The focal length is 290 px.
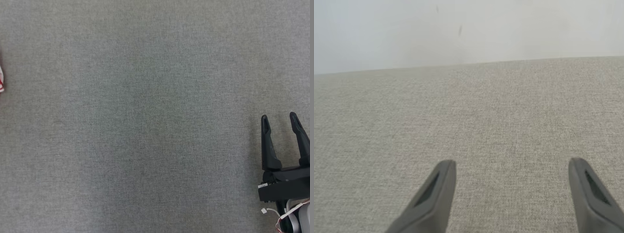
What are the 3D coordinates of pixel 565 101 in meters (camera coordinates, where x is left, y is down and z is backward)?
(-0.079, -0.014, -0.227)

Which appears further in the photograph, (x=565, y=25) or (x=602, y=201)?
(x=565, y=25)

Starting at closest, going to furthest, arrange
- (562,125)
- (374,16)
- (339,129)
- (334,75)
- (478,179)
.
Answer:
(478,179) → (562,125) → (339,129) → (334,75) → (374,16)

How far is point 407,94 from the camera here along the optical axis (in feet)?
0.94

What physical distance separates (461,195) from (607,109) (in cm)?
13.0

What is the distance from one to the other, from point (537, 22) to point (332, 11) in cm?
36.4

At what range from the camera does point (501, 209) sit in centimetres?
14.3

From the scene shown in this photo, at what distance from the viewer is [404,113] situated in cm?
25.1

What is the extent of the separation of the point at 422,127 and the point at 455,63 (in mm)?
360

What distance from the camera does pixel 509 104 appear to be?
0.779ft

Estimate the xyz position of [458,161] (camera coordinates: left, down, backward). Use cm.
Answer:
(0.6, 2.9, -18.3)

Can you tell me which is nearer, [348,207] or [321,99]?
[348,207]

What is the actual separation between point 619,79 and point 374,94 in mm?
235

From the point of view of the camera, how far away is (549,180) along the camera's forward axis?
0.502ft

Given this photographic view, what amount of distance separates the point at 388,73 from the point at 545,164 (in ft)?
0.80

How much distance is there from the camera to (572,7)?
0.47m

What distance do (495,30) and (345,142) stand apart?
1.215 ft

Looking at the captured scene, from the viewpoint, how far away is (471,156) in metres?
0.18

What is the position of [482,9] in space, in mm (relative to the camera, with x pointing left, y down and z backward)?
(-26, -179, -514)

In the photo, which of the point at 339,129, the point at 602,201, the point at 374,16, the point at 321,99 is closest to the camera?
the point at 602,201

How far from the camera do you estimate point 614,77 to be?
0.26m

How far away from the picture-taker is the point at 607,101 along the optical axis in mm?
216

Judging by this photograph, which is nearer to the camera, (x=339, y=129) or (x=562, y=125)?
(x=562, y=125)
